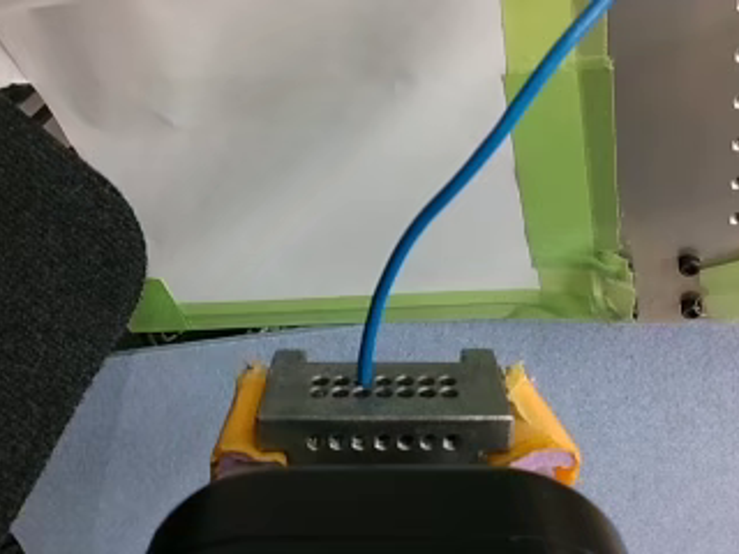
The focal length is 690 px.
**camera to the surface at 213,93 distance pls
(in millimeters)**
349 mm

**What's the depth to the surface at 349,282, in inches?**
16.5 in

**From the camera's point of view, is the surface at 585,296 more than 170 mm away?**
yes

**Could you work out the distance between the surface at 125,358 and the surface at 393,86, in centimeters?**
29.1 cm

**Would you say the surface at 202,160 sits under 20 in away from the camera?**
yes

